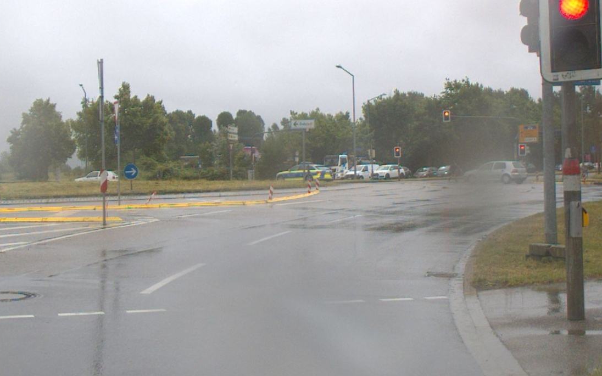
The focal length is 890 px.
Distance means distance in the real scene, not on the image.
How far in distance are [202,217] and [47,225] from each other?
4.33m

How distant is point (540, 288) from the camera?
36.7 feet

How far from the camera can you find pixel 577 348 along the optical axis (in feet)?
24.4

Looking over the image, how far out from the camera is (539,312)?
29.4 feet

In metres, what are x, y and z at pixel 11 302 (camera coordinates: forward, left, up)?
(9.60, 3.17, -1.19)

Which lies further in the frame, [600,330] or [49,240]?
[49,240]

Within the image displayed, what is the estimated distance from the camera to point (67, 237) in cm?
1729

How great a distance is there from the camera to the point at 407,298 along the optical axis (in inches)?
402

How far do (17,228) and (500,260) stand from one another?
11.5 metres

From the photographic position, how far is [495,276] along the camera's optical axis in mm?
11320

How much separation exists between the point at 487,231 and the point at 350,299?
916cm

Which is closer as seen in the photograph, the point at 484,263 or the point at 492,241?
the point at 484,263

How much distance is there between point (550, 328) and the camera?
8381mm

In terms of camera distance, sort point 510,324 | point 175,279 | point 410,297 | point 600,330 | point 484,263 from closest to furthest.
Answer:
1. point 600,330
2. point 510,324
3. point 410,297
4. point 175,279
5. point 484,263

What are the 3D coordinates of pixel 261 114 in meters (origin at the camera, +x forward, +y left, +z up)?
(45.55, 2.04, 3.59)

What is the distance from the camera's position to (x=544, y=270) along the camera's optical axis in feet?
38.0

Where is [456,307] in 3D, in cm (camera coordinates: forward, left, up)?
(971, -168, -123)

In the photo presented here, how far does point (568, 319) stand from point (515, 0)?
298 centimetres

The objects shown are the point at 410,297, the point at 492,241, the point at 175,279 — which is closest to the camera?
the point at 410,297

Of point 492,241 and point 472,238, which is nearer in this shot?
point 492,241

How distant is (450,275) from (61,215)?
14.3 metres

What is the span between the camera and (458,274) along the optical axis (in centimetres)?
1245

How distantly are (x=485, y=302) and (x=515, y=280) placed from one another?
4.22ft
